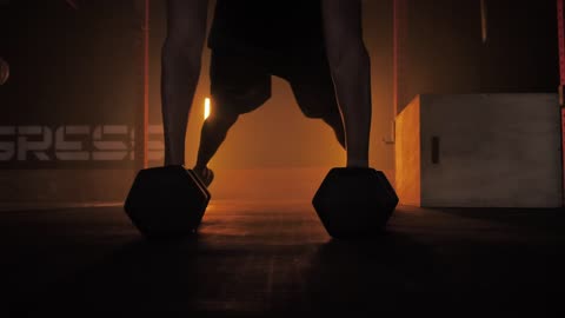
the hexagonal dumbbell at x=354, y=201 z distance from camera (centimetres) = 129
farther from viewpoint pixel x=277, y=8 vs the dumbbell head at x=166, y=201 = pixel x=277, y=8
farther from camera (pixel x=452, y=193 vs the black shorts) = pixel x=452, y=193
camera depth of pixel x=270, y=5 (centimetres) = 184
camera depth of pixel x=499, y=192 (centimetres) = 238
